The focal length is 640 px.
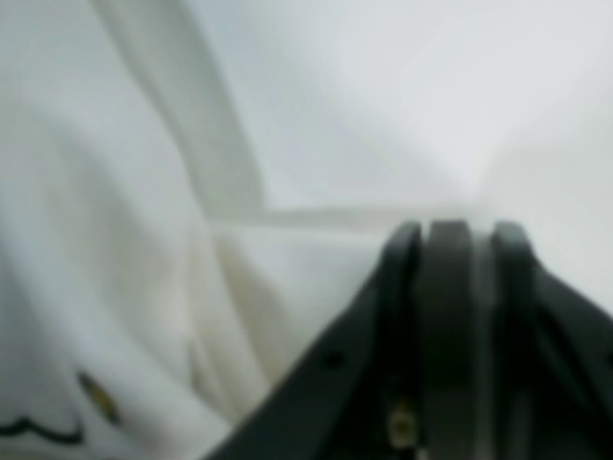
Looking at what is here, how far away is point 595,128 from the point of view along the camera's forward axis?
5.13 inches

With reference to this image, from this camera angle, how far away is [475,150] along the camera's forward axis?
0.457 feet

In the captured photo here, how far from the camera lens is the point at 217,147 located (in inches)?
6.29

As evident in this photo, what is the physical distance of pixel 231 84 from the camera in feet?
0.535

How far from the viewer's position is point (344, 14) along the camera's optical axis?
15.2 cm

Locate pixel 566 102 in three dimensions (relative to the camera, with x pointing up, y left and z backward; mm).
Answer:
(28, -56, -133)

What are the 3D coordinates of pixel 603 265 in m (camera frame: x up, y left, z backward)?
(-0.007, -0.063, -0.127)

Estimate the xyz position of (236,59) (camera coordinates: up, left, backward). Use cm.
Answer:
(3.9, 1.4, -16.3)

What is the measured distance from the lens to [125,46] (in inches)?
6.62

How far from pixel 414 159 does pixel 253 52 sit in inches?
1.80

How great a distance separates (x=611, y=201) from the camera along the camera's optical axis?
128 millimetres

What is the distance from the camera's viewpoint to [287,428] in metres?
0.074

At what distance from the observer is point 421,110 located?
0.473 ft
